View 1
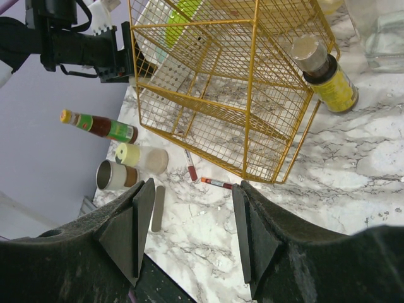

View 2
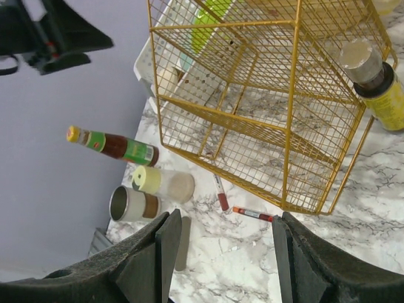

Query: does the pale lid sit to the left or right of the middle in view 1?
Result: right
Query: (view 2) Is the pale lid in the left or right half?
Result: right
